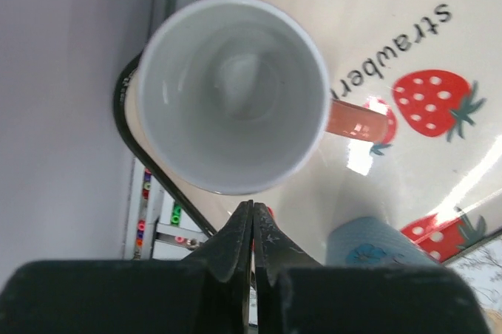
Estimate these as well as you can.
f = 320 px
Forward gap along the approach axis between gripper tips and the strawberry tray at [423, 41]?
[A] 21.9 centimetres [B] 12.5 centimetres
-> [B]
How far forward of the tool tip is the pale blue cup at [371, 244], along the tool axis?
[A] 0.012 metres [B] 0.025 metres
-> [A]
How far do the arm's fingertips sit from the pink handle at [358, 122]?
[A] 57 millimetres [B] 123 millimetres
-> [B]
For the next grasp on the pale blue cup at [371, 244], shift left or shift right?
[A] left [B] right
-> [B]
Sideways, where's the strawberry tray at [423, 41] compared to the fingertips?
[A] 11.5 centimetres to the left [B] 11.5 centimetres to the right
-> [B]
